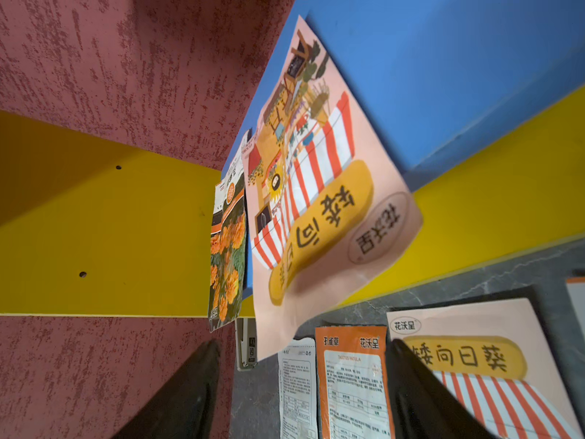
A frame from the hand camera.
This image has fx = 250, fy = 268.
Input: What distance is the pink bag at (x=316, y=198) from the camera at?
Output: About 10.9cm.
Input: Estimate depth: the spot at (x=468, y=155).
Output: About 6.7cm.
Input: Estimate how far from the lens the spot at (x=217, y=309) is.
Output: About 24.2cm.
Input: In terms of distance to the camera, which is greater: the spot at (x=310, y=384) or the spot at (x=282, y=386)?
Output: The spot at (x=282, y=386).
Input: In this picture, how far from the camera is the spot at (x=373, y=119)?
Output: About 9.1cm.
Input: How much more depth does the spot at (x=302, y=142) have than the spot at (x=393, y=403)?
Output: About 4.1cm.
Input: Can you measure the spot at (x=468, y=155) to the pink bag at (x=316, y=198)?
Output: About 5.7cm.
